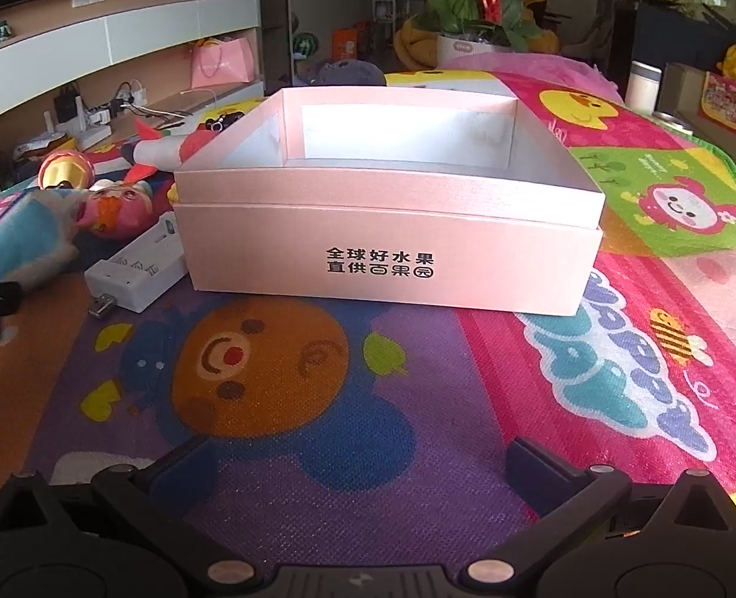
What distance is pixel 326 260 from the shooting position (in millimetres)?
205

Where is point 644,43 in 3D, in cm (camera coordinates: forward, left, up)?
(155.1, -131.9, 126.7)

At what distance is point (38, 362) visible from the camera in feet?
0.601

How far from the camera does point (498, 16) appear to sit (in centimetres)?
101.1

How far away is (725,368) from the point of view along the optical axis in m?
0.200

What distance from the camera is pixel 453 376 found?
0.180m

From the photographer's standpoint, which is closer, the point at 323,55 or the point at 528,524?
the point at 528,524

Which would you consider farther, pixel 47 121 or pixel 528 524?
pixel 47 121

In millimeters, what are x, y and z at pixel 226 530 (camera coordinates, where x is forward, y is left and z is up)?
(125, 46, -75)

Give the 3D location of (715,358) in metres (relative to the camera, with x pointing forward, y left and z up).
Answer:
(0.206, -0.213, -0.031)

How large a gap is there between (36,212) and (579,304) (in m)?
0.323

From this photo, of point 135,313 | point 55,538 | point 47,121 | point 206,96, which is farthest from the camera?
point 206,96

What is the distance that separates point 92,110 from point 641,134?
188.6 centimetres

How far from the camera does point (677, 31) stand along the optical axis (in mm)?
1422

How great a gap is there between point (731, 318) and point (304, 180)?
0.974 ft

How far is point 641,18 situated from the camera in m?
1.483

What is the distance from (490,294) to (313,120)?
0.230 m

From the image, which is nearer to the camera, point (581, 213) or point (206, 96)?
point (581, 213)

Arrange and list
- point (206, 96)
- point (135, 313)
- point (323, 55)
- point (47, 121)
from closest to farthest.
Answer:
1. point (135, 313)
2. point (47, 121)
3. point (206, 96)
4. point (323, 55)

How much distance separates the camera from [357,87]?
328mm

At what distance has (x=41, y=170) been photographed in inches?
11.92

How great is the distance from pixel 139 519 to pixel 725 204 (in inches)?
20.71

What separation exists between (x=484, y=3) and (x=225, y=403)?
1.257 meters
